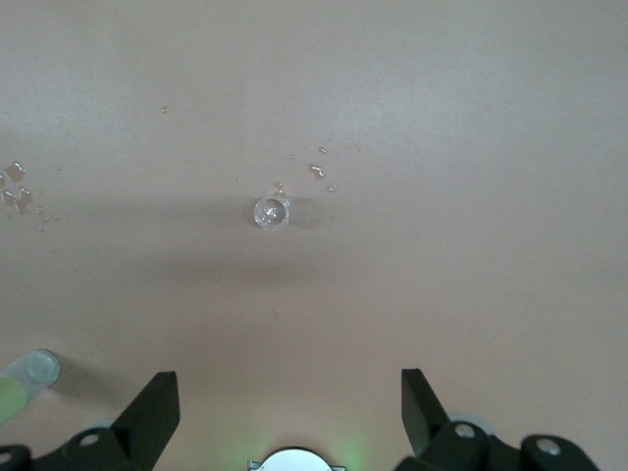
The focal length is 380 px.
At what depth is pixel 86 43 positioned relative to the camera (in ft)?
1.88

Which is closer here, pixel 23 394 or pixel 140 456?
pixel 140 456

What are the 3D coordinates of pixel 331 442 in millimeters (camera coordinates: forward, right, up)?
(721, 29, -392)

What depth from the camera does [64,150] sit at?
0.61 meters

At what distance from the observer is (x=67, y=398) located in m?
0.71

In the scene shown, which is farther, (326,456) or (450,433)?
(326,456)

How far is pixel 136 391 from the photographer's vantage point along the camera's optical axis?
0.71 metres

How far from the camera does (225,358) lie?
0.69m

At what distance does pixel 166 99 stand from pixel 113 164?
13.8 centimetres

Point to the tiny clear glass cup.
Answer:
(271, 212)

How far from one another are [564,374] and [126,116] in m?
0.87

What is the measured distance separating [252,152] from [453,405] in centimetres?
57.7

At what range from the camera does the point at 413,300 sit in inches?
25.65

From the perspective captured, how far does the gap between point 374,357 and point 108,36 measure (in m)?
0.68

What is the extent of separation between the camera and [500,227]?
0.62 m

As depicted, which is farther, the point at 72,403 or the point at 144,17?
the point at 72,403

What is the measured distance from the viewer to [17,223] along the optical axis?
64.1cm

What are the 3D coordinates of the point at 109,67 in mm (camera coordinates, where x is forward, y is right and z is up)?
(581, -319, 262)
